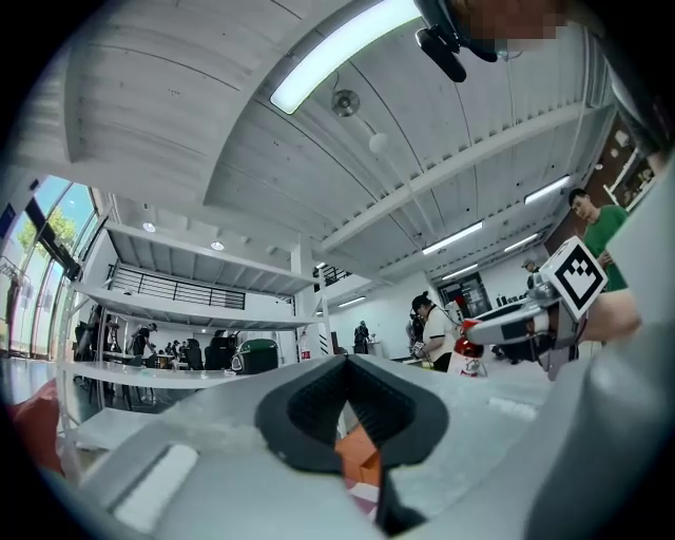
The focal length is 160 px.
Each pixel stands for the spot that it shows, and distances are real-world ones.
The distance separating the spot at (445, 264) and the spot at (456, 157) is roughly 12.0 feet.
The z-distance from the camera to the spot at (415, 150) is 4.6 feet.
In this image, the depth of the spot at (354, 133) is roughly 4.0 feet.
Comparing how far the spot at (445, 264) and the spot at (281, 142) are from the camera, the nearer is the spot at (281, 142).
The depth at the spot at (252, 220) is 6.1 feet.
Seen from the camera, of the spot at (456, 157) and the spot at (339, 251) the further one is the spot at (339, 251).
